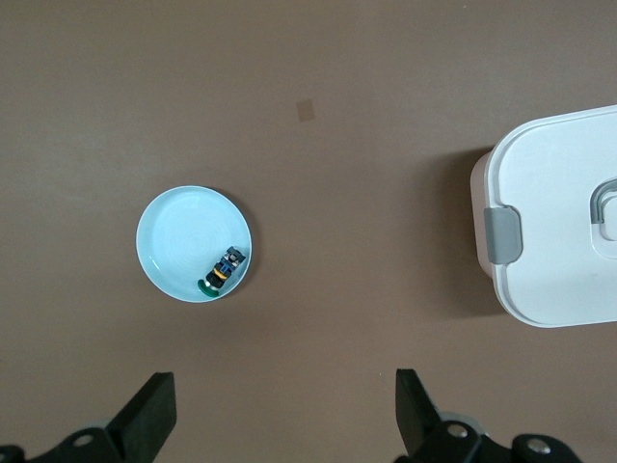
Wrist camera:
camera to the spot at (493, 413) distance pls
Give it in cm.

Approximately 60.4 centimeters.

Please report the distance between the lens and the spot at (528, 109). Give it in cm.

Looks like 53.4 centimeters.

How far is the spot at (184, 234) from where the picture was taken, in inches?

Its depth is about 23.5 inches.

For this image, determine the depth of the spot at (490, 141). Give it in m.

That's 0.544 meters.

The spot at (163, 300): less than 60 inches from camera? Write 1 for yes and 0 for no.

1

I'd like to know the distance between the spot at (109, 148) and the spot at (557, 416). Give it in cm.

Just about 83.6 centimeters.

